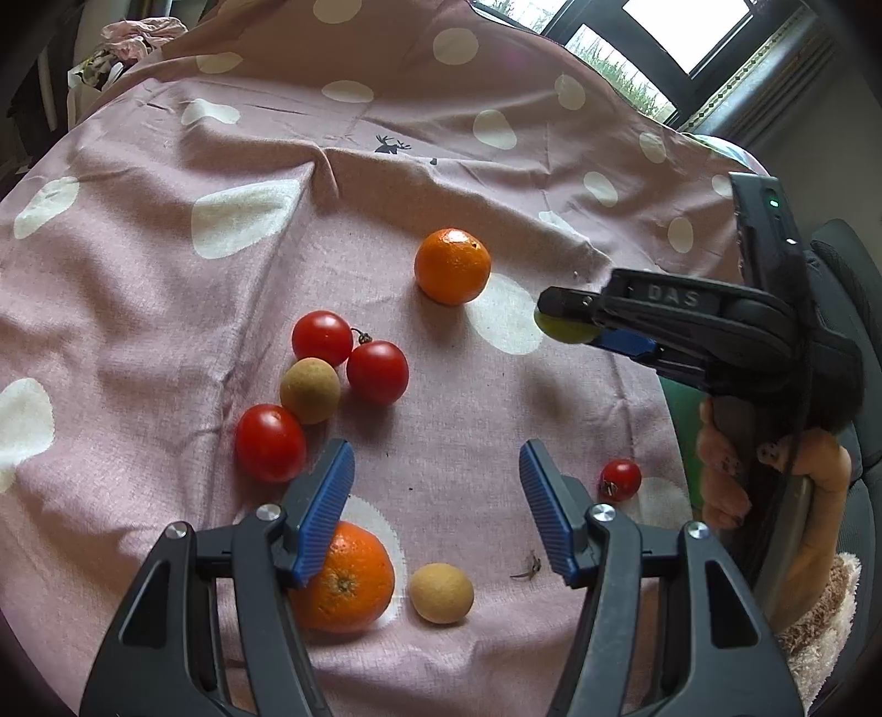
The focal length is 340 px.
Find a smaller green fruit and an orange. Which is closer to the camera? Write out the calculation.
Smaller green fruit: at (310, 384), depth: about 12.7 cm
Orange: at (451, 265), depth: about 18.4 cm
Depths: 12.7 < 18.4
Closer to the camera: smaller green fruit
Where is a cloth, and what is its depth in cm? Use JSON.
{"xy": [225, 195], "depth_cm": 14.6}
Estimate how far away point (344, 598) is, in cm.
8.2
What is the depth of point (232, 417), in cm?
10.8
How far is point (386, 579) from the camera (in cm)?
9.5
